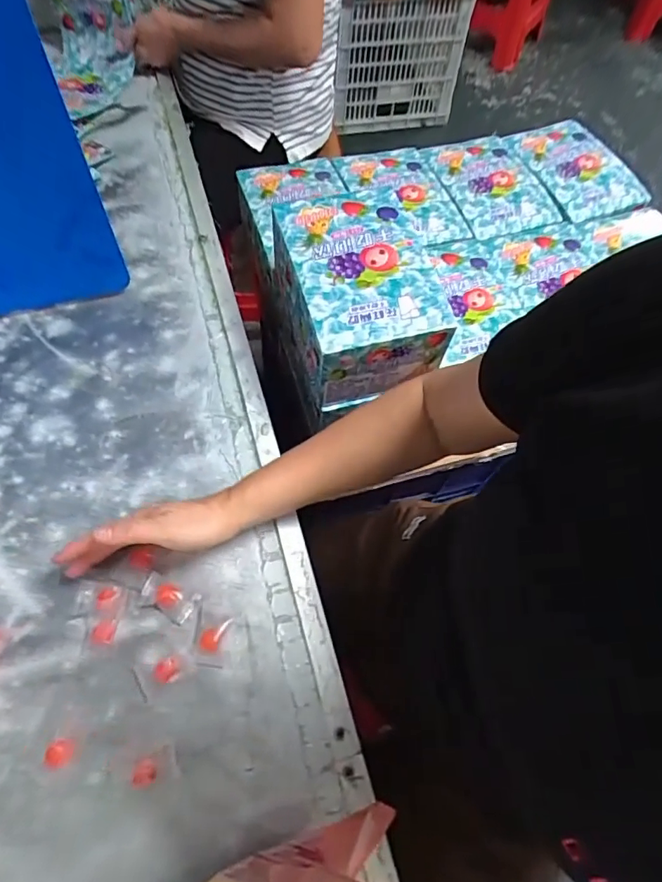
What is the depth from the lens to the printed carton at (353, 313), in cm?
62.0
